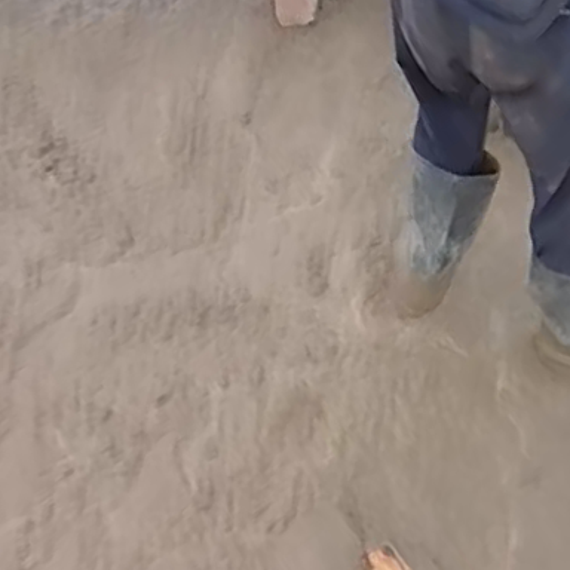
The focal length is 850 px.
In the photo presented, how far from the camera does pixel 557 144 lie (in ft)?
3.73

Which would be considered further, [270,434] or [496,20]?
[270,434]

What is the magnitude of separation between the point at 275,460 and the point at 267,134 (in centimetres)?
83.4

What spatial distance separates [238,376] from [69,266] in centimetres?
44.3

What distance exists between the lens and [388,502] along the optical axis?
1554mm

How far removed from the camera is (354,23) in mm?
2182

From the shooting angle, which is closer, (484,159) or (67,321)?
(484,159)

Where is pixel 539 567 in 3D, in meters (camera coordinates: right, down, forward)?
(0.439, 0.485, 1.478)

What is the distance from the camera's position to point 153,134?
2.05 metres

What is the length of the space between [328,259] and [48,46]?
1003 millimetres

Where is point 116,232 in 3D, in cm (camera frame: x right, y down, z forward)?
(-36.4, -11.6, 188.1)

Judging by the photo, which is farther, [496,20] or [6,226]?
[6,226]

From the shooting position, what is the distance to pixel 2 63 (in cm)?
218.6

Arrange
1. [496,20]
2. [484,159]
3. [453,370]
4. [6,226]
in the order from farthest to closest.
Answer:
1. [6,226]
2. [453,370]
3. [484,159]
4. [496,20]

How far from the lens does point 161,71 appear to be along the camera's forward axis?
2216 mm

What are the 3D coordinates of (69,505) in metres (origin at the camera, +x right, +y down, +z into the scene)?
(-0.371, 0.378, 1.550)

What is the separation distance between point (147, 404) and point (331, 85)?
94.3cm

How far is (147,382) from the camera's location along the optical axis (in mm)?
1684

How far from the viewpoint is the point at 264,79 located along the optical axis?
2173 millimetres

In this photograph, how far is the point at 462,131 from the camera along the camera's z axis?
145.4 centimetres

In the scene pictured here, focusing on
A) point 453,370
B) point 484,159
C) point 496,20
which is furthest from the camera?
point 453,370

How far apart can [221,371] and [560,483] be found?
2.189ft

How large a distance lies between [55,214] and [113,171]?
16.8 cm
